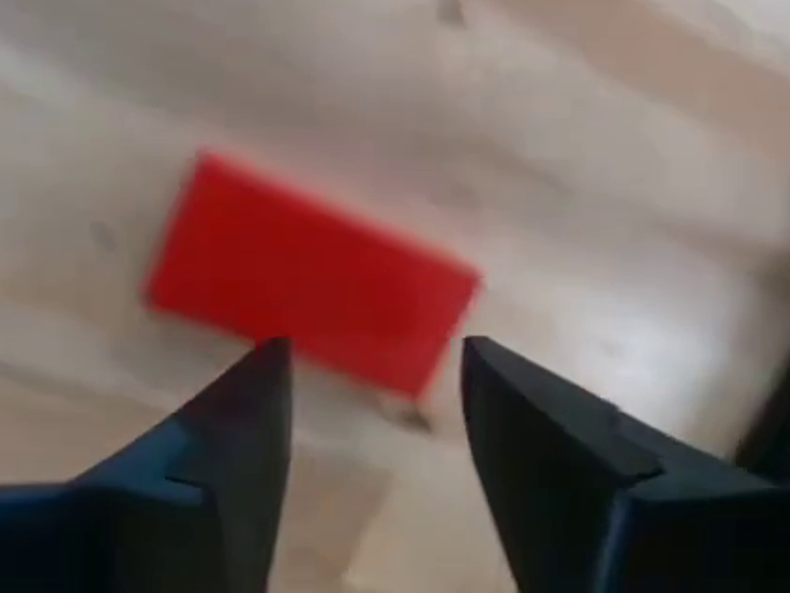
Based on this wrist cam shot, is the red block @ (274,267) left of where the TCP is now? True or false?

True.

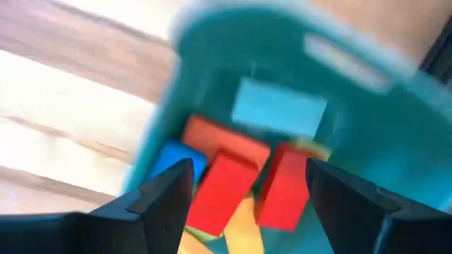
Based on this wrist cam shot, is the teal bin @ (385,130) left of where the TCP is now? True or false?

False.

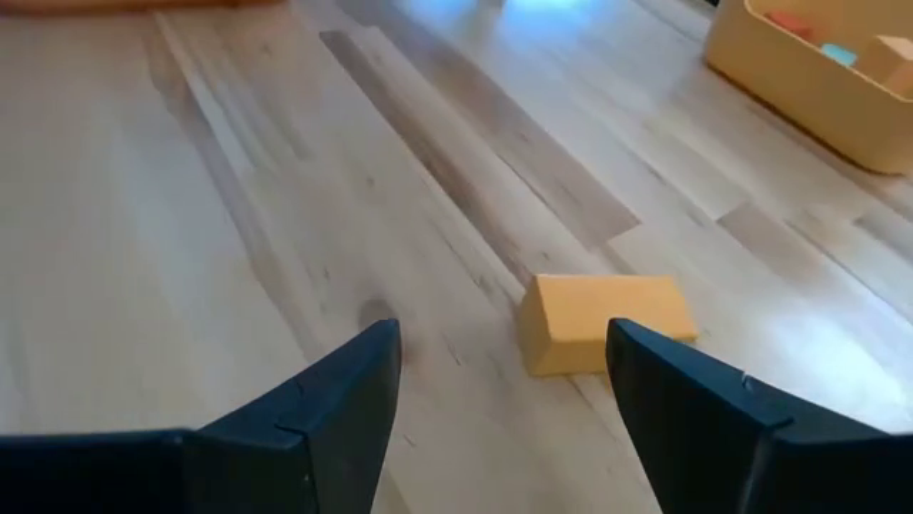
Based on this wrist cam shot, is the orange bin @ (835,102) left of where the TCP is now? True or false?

False.

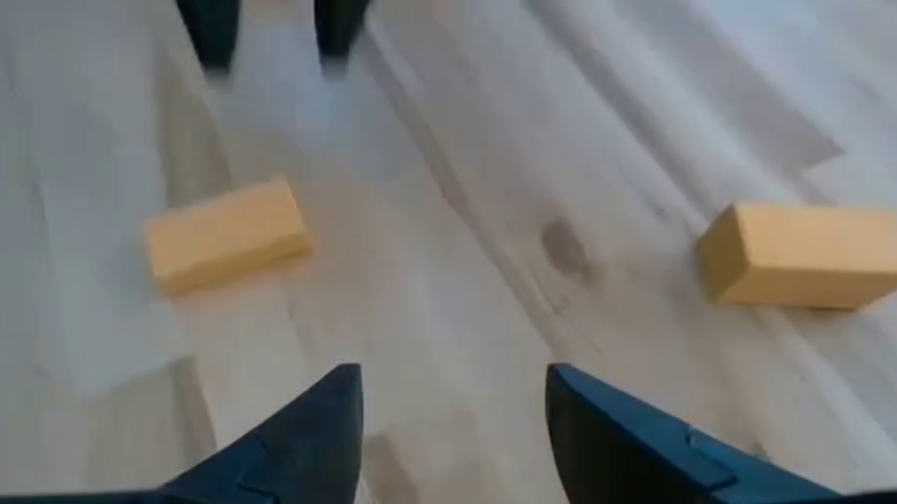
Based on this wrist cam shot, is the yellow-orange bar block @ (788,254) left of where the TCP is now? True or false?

False.

